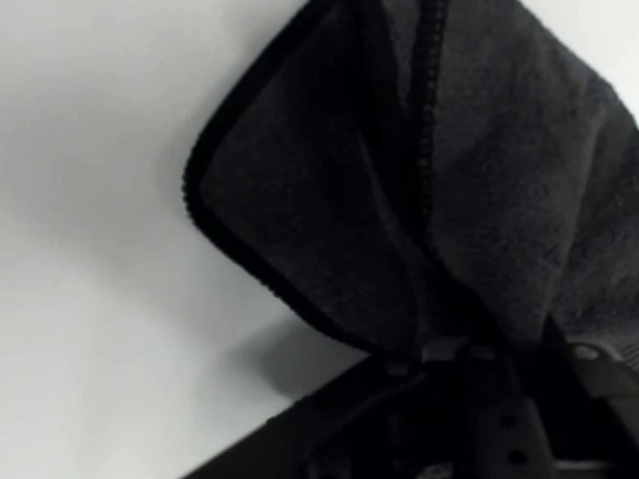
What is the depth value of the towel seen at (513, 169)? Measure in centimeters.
About 13.6 centimeters.
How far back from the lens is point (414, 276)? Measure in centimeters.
About 14.9 centimeters.
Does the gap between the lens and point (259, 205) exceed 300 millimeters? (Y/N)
N.
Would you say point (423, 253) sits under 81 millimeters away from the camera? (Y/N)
N.
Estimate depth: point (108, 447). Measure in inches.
About 7.9 inches.
